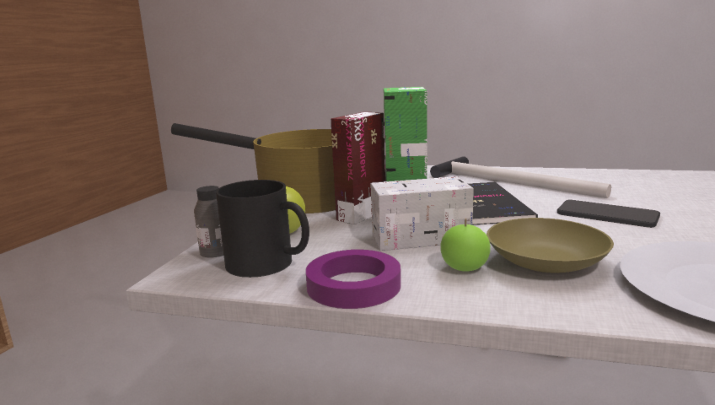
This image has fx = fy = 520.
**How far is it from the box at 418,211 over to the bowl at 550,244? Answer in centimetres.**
18.4 cm

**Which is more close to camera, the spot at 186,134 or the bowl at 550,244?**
the bowl at 550,244

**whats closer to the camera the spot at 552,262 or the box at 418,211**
the spot at 552,262

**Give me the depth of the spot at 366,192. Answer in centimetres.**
84.2 cm

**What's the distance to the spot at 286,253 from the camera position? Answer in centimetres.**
67.1 cm

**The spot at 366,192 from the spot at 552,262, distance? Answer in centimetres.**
33.7 cm

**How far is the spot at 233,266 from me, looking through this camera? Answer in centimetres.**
66.0 cm

